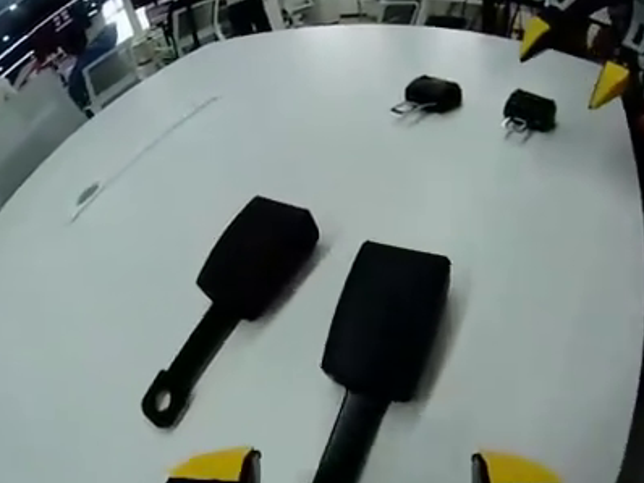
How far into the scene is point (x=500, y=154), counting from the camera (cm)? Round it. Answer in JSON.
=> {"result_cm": 25}
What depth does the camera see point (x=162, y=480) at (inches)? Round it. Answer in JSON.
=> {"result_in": 5}
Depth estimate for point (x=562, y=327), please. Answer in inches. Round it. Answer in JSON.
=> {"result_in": 6}
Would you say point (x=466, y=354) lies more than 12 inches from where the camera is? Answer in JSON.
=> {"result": false}
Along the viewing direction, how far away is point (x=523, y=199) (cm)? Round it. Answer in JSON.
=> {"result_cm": 21}
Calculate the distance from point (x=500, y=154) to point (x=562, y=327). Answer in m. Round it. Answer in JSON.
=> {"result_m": 0.16}
